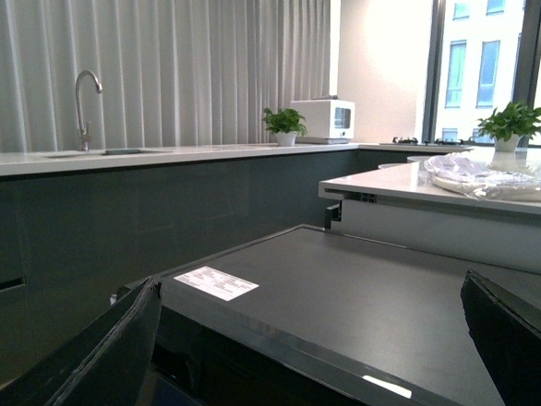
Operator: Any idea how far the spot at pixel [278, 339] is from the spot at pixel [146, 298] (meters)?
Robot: Roughly 0.359 meters
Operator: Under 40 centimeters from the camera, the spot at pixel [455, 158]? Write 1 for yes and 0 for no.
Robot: 0
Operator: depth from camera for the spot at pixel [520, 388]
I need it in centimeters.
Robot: Roughly 8.0 centimeters
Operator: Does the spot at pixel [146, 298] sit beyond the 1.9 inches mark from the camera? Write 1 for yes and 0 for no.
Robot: 1
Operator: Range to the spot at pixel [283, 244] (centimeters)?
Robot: Roughly 77.3 centimeters
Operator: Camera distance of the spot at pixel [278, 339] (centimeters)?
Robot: Roughly 42.1 centimeters
